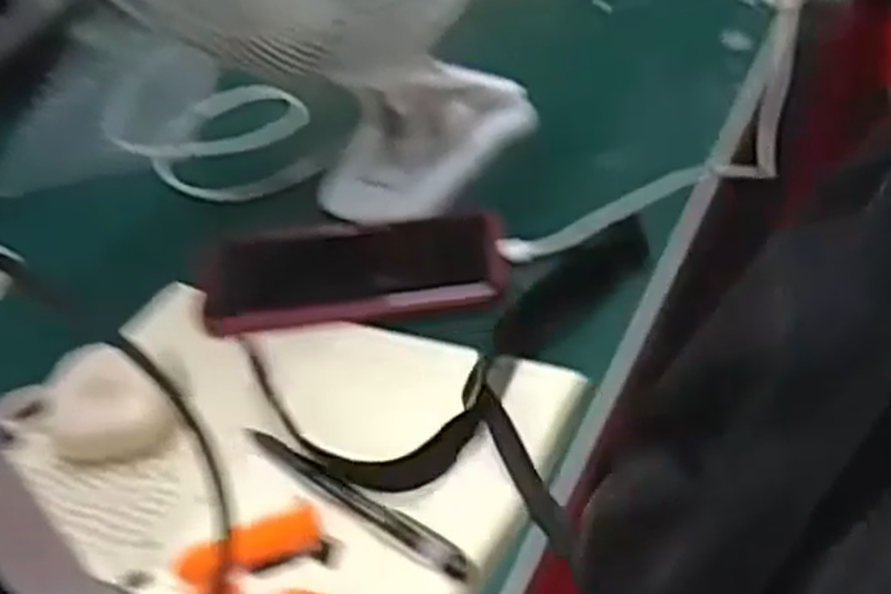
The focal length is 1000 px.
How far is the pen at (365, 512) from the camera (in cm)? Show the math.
Edge pixels: (249, 435), (473, 573)
Actual size parallel to the image plane ~ 11.8 cm
Apparent size = sqrt((473 - 249)**2 + (573 - 435)**2) = 263 px
Depth = focal length * actual size / apparent size = 1000 * 11.8 / 263 = 44.9 cm
